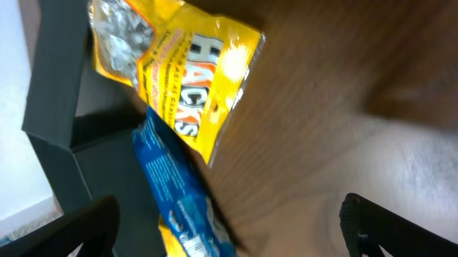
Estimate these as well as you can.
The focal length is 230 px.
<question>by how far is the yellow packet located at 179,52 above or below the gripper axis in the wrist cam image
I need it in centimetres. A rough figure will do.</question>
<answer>5 cm up</answer>
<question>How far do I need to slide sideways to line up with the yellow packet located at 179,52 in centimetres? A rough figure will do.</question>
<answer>3 cm to the left</answer>
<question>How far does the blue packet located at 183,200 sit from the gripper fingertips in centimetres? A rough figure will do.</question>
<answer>13 cm</answer>
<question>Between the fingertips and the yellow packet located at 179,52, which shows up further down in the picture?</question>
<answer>the fingertips</answer>
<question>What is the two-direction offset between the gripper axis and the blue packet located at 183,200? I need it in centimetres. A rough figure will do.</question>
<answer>4 cm to the left / 8 cm down</answer>
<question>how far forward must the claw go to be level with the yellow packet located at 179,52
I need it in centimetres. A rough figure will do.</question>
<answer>8 cm</answer>
